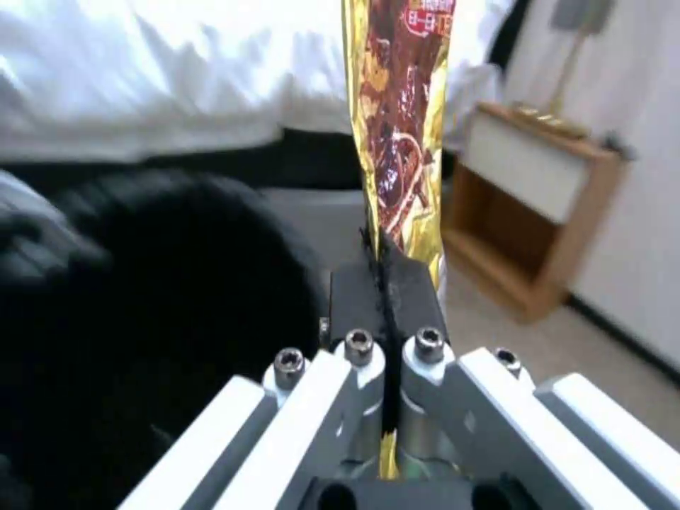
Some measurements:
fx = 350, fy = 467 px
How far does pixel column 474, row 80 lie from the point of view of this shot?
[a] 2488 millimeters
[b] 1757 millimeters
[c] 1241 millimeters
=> [c] 1241 millimeters
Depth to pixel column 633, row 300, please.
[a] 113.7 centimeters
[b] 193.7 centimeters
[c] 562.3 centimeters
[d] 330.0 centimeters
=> [a] 113.7 centimeters
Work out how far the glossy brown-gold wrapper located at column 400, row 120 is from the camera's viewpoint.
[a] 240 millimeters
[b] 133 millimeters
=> [b] 133 millimeters
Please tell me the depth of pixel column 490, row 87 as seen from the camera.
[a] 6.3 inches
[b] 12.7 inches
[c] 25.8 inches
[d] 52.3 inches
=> [d] 52.3 inches
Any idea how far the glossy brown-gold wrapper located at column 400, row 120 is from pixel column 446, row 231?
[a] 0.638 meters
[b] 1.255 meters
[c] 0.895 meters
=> [b] 1.255 meters
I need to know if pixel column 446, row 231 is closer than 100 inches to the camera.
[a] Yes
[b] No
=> [a] Yes
